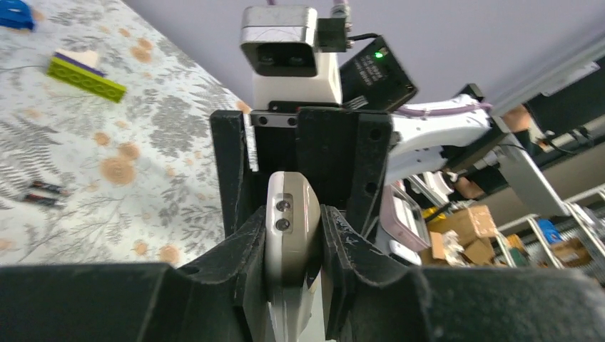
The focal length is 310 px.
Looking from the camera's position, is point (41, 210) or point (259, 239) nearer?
point (259, 239)

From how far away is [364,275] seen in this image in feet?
0.23

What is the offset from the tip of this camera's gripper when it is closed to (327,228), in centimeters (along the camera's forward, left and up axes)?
(-3.7, -1.1, -0.1)

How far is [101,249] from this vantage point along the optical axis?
1.204 feet

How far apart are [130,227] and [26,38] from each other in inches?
12.63

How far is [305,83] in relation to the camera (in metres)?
0.20

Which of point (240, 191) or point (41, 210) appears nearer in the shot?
point (240, 191)

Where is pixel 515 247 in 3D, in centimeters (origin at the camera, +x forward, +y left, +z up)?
(406.2, -283.1, -98.3)

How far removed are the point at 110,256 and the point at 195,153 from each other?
0.771 feet

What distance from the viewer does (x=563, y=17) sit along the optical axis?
1.970ft

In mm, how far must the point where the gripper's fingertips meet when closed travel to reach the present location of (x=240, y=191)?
63

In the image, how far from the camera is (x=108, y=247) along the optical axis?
37.4cm

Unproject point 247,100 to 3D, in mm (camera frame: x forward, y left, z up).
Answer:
(772, 143, 187)

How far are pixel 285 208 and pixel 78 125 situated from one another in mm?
447

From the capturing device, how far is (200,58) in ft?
2.36

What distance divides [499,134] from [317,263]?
16.58 inches

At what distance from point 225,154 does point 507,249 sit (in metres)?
4.72

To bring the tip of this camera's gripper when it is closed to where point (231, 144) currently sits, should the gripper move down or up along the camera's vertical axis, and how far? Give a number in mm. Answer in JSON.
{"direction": "up", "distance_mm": 37}

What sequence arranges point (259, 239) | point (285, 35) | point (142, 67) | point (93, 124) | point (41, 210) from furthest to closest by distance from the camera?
point (142, 67), point (93, 124), point (41, 210), point (285, 35), point (259, 239)

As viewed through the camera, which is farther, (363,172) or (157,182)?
(157,182)

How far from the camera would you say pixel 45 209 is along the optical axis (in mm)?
348

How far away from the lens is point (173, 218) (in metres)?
0.46

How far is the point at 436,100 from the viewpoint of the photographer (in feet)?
2.40

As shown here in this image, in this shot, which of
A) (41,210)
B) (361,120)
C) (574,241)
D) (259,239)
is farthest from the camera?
(574,241)

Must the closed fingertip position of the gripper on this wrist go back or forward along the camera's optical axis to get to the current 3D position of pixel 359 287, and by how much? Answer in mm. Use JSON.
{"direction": "back", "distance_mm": 87}

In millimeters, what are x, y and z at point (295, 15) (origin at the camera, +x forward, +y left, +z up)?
(164, 4, 85)

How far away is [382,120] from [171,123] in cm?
47.2
